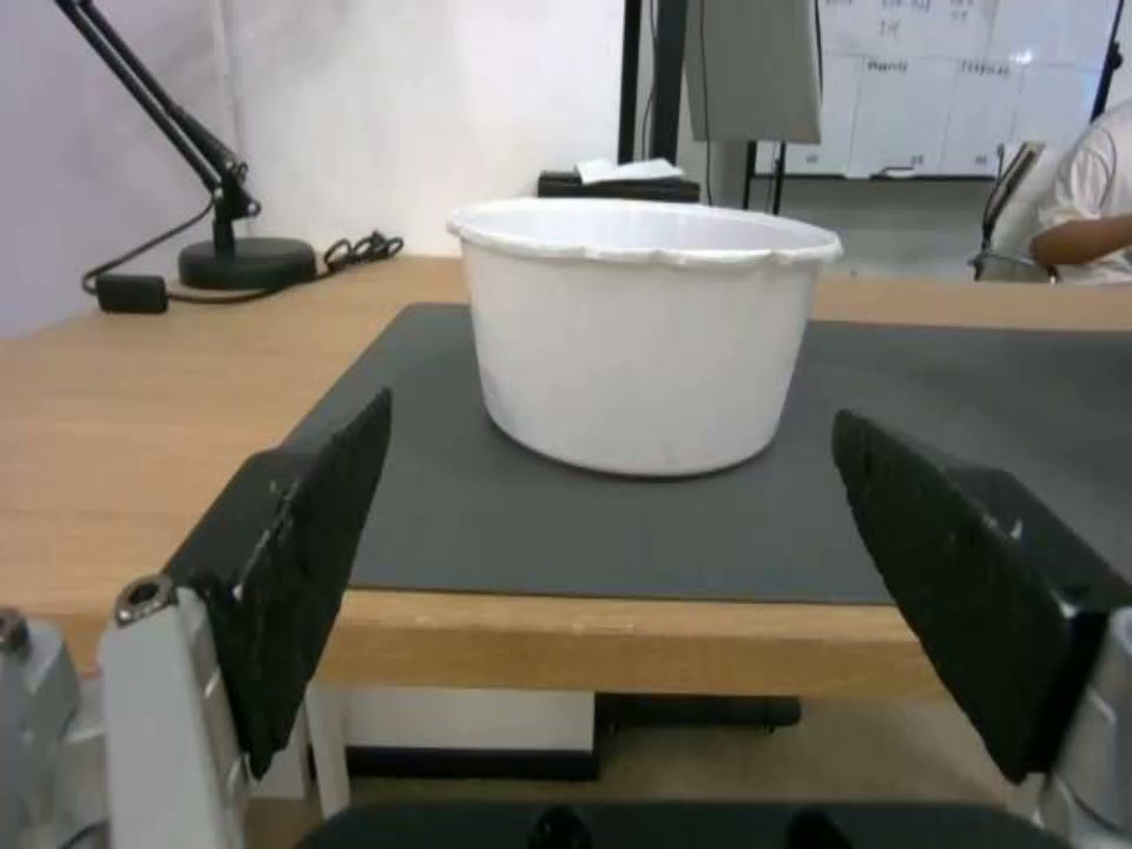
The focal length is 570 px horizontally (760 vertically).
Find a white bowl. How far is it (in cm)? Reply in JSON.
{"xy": [638, 326], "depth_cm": 27.2}
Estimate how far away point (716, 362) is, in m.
0.289
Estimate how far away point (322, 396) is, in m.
0.400
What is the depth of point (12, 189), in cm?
77.1
